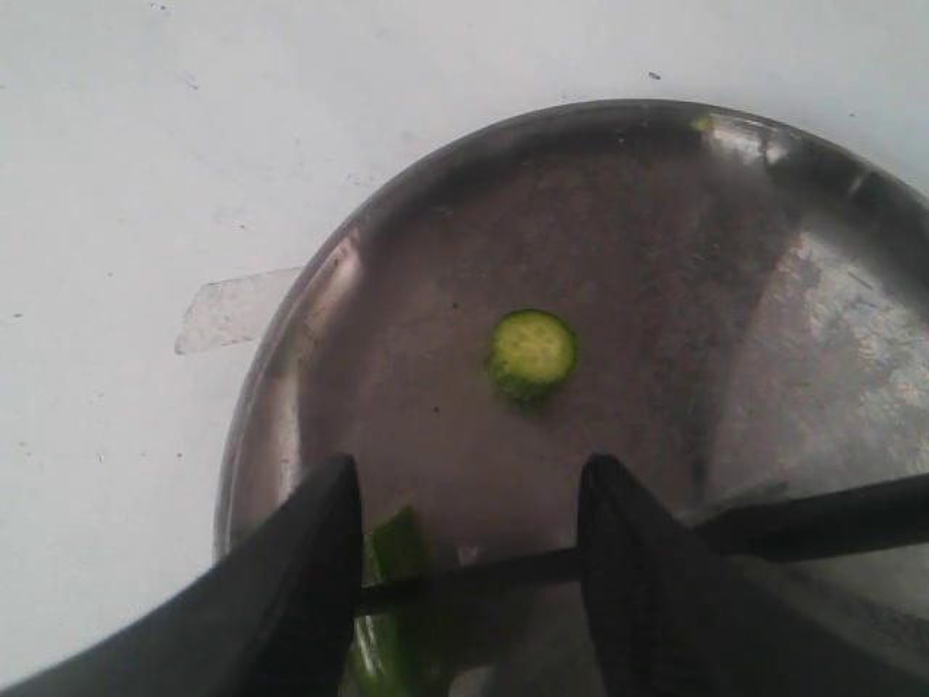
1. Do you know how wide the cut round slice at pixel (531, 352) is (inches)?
1.0 in
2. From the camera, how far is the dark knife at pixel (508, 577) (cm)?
18.7 cm
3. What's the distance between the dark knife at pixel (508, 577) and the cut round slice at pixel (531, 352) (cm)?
6.0 cm
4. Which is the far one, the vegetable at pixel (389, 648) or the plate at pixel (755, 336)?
The plate
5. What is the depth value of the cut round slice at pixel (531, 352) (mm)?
198 mm
